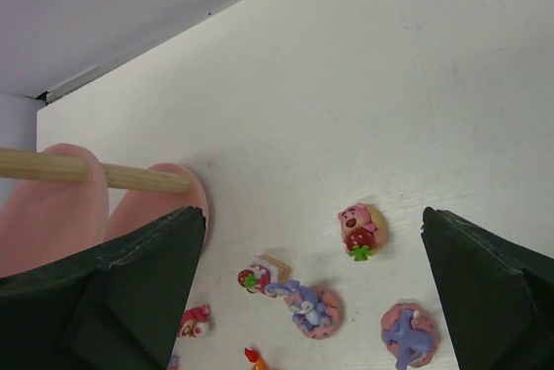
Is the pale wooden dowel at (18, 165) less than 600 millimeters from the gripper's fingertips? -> Yes
